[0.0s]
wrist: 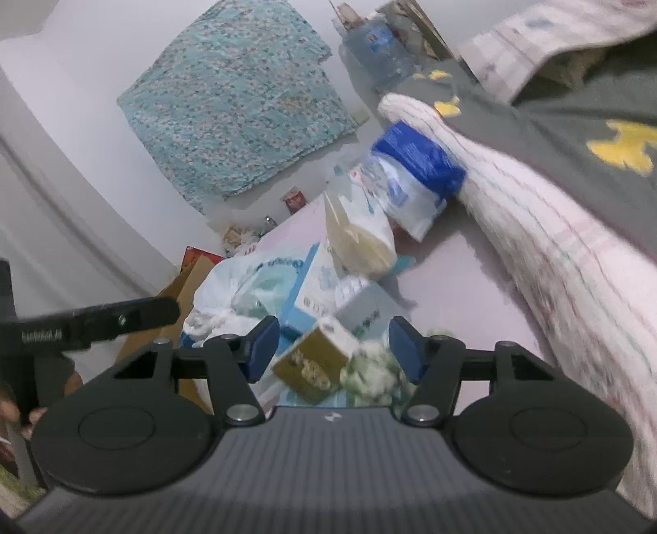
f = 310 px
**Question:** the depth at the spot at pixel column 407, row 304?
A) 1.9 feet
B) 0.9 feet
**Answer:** B) 0.9 feet

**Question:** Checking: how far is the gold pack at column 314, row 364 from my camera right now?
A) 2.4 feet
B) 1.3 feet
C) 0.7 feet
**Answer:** C) 0.7 feet

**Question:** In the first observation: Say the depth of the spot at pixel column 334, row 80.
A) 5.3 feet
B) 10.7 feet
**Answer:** A) 5.3 feet

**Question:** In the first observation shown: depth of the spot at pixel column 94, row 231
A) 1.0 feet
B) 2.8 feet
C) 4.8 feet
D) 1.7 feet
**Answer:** C) 4.8 feet

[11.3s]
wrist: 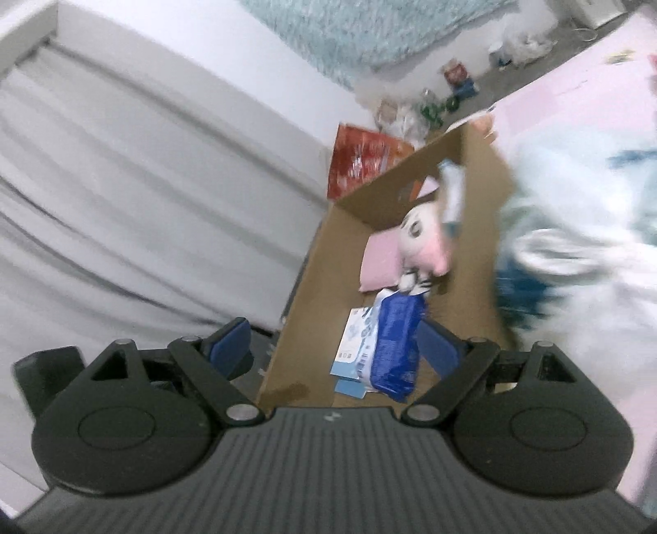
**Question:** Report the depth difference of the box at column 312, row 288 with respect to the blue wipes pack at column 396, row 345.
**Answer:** 0.4 feet

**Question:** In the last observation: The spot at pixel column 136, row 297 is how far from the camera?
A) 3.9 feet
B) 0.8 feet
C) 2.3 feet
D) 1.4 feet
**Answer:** A) 3.9 feet

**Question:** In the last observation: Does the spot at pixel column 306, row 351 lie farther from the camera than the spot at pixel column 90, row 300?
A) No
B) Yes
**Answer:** A) No

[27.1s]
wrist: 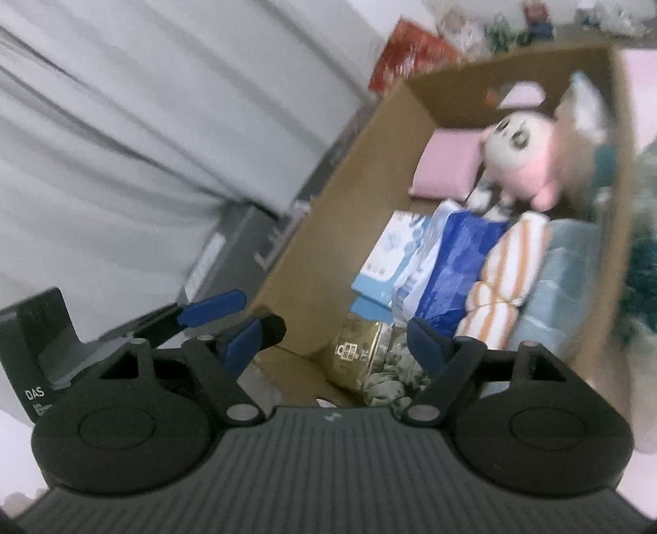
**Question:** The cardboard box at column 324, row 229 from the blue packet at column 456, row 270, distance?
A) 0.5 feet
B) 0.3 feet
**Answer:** A) 0.5 feet

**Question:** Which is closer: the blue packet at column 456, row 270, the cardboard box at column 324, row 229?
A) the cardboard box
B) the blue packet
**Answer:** B) the blue packet

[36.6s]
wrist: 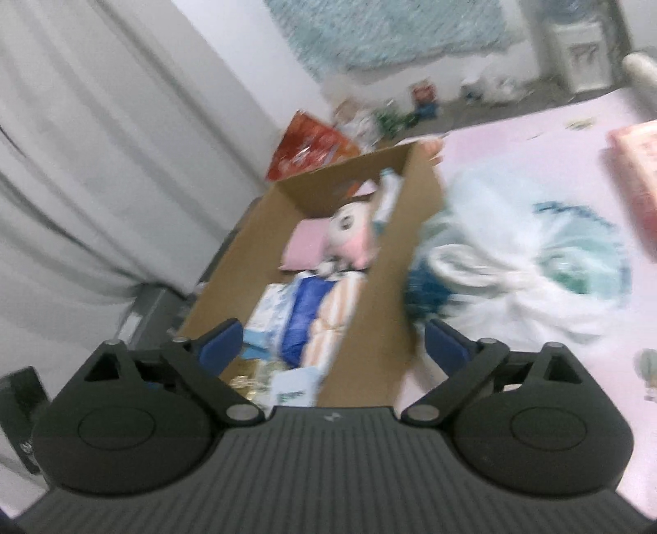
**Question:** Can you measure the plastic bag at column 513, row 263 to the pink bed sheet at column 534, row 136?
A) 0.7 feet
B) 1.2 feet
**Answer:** B) 1.2 feet

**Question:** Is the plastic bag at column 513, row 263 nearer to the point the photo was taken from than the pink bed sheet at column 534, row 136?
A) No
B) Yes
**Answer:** B) Yes

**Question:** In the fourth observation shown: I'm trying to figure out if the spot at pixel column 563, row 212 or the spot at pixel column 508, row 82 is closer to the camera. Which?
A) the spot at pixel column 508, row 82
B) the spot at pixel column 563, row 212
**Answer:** B) the spot at pixel column 563, row 212

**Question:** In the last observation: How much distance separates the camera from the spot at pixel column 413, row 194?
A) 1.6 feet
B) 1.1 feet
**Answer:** B) 1.1 feet

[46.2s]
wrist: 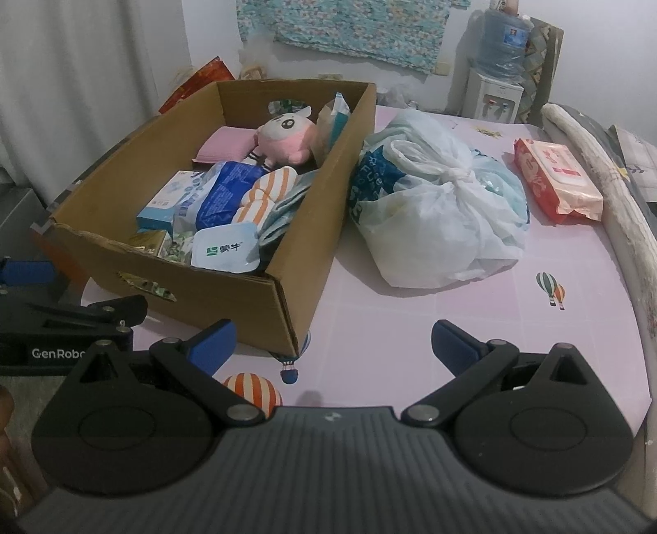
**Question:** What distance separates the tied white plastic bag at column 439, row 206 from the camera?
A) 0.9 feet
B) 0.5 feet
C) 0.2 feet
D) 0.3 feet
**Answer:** A) 0.9 feet

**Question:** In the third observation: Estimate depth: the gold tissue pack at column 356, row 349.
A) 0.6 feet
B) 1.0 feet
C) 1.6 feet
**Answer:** B) 1.0 feet

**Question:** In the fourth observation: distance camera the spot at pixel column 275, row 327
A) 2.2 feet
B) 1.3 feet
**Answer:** B) 1.3 feet

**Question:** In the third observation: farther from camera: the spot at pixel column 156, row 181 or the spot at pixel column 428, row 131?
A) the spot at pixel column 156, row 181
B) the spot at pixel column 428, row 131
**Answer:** A) the spot at pixel column 156, row 181

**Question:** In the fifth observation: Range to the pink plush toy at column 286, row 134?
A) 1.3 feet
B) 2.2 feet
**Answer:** A) 1.3 feet

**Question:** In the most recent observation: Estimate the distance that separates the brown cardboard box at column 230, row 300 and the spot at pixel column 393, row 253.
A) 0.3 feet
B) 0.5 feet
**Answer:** B) 0.5 feet

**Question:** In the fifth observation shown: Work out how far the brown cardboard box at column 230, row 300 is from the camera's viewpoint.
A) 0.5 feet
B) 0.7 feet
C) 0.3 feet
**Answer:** B) 0.7 feet

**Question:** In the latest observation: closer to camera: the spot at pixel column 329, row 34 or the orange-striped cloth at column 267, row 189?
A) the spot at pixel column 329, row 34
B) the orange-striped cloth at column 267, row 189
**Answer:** B) the orange-striped cloth at column 267, row 189

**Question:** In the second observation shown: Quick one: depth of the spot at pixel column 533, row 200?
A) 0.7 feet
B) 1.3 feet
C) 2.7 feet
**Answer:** A) 0.7 feet

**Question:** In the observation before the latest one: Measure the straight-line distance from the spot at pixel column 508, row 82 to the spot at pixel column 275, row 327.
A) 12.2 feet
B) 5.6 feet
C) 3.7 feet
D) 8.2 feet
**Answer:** B) 5.6 feet

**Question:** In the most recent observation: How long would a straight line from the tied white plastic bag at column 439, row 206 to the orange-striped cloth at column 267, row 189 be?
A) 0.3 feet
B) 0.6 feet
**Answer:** B) 0.6 feet

